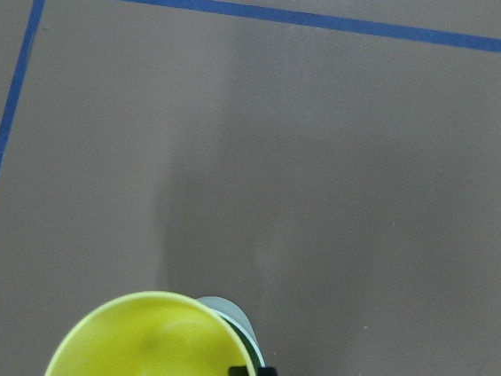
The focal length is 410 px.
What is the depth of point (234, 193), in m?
0.31
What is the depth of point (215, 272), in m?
0.30
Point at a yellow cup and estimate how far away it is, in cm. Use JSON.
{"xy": [147, 336], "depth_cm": 20.6}
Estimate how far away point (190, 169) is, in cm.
31.2
